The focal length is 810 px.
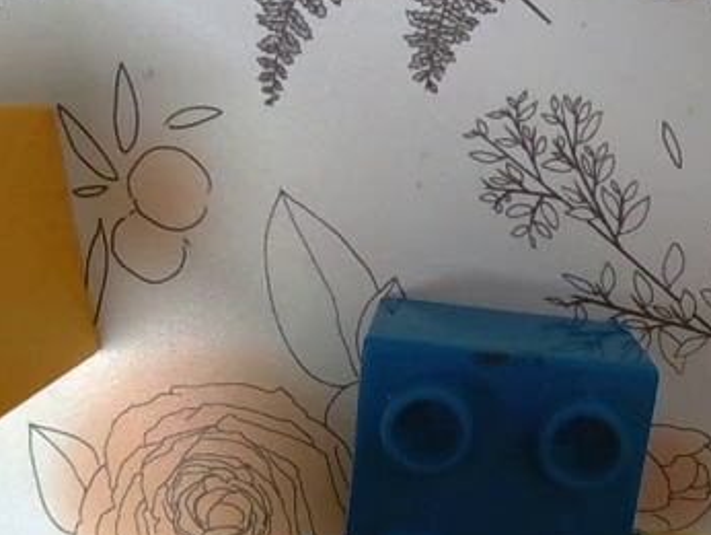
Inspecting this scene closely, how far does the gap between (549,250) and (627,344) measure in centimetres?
1.6

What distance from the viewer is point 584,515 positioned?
86mm

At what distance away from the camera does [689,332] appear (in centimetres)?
9.8

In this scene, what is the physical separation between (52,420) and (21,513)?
1.4 cm

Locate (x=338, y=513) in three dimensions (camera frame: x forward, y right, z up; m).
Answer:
(0.109, -0.002, -0.033)

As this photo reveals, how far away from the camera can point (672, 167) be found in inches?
3.72

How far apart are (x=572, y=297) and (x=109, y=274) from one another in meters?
0.059

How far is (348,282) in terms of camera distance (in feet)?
0.337

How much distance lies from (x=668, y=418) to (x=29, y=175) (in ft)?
0.274

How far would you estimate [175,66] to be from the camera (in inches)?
3.95

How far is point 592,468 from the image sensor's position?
0.084 metres

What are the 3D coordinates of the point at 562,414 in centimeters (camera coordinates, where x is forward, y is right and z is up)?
(8.2, 2.2, -1.5)

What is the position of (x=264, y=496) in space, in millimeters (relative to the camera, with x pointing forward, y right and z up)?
(110, -12, -31)

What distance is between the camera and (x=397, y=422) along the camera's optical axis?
3.40 inches

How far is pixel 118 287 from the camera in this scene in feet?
0.350

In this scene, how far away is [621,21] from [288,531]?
79 millimetres

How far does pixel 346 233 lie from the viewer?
10.1 cm
